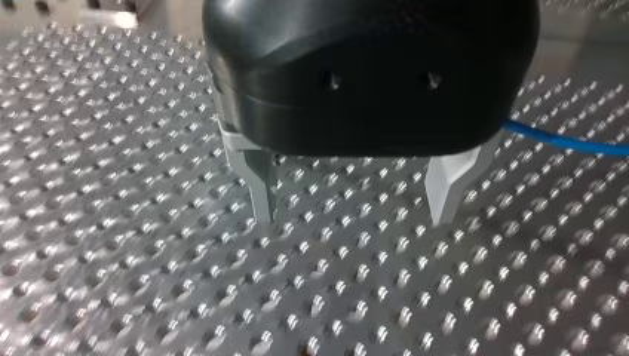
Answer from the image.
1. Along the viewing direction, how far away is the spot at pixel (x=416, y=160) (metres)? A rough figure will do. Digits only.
0.28
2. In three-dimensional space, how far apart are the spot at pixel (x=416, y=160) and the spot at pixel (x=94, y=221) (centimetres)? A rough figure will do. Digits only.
18
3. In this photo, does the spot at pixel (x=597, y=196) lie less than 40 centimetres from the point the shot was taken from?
Yes.
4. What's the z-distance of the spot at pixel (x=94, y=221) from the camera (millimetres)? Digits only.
231
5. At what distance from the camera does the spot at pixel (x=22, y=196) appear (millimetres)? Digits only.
240
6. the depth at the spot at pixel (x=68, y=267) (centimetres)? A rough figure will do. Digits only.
21
